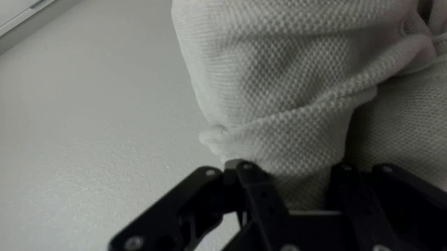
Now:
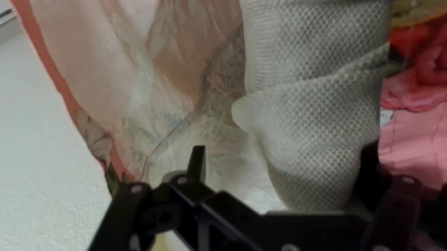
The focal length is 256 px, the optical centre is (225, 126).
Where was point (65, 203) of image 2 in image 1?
[199, 126]
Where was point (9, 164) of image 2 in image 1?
[148, 92]
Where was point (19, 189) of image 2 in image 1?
[160, 111]
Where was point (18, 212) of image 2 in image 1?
[164, 127]
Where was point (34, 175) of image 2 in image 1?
[170, 103]
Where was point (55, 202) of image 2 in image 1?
[191, 124]
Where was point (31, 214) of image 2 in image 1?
[174, 129]
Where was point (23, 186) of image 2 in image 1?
[163, 110]
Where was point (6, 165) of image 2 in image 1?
[145, 93]
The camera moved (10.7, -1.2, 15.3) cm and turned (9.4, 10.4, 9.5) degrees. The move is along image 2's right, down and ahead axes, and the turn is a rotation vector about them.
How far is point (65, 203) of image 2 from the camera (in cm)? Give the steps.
Same point in image 1: (199, 126)
Lens distortion: small
Corrected for the turn = (199, 126) rotated by (-9.4, -10.4, -9.5) degrees = (154, 178)
Disparity in x = 154 - 65 = 89 px
Pixels from centre = 154 - 225 = -71 px
Depth = (focal length × move right - pixels from centre × move ahead) / disparity = (256 × 10.7 - (-71) × 15.3) / 89 = (2739.2 - (-1086.3)) / 89 = 3825.5 / 89 = 43.0 cm
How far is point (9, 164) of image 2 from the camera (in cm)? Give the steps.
Same point in image 1: (148, 92)
Lens distortion: small
Corrected for the turn = (148, 92) rotated by (-9.4, -10.4, -9.5) degrees = (93, 151)
Disparity in x = 93 - 9 = 84 px
Pixels from centre = 93 - 225 = -132 px
Depth = (focal length × move right - pixels from centre × move ahead) / disparity = (256 × 10.7 - (-132) × 15.3) / 84 = (2739.2 - (-2019.6)) / 84 = 4758.8 / 84 = 56.7 cm
